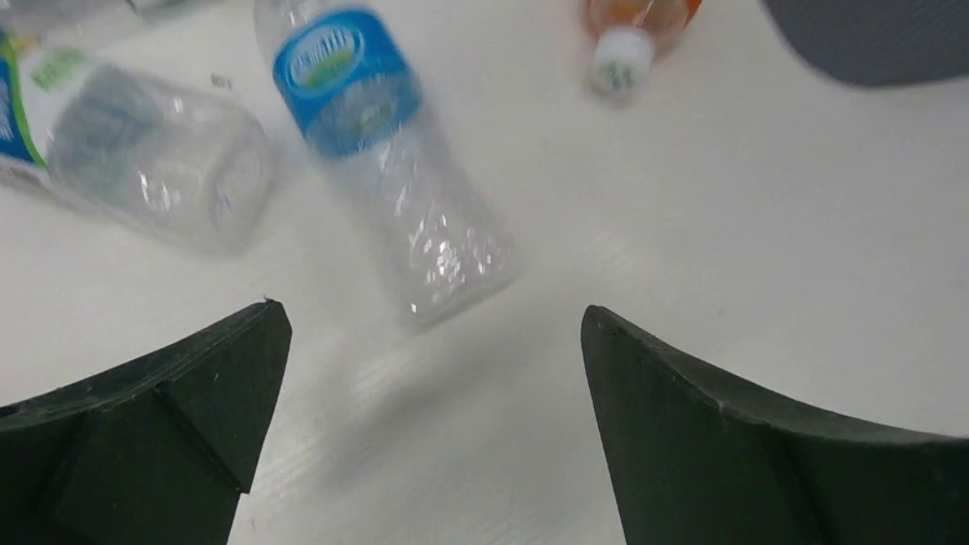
> Would the gripper's fingertips pass the bin at 872,11 on a forward move of 10 centimeters?
No.
> From the camera's view, is the bin at 872,11 to the left of my hand?
No.
